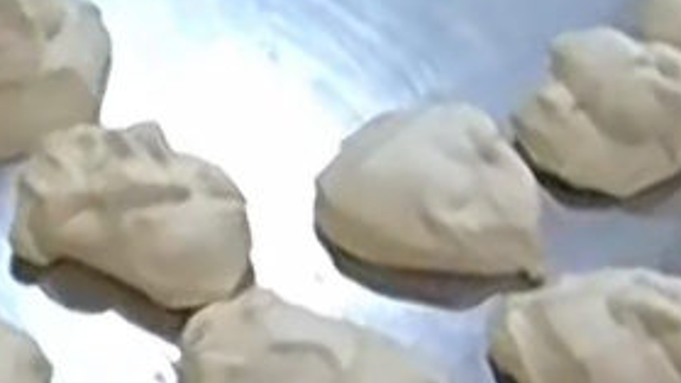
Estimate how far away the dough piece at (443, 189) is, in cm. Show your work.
Opposite edges: (316, 189), (541, 189)
Actual size ≈ 12.4 cm
Size in the image = 541 - 316 = 225 px
Focal length ≈ 1540 px
Depth = focal length · actual size / size in the image = 1540 · 12.4 / 225 = 84.9 cm
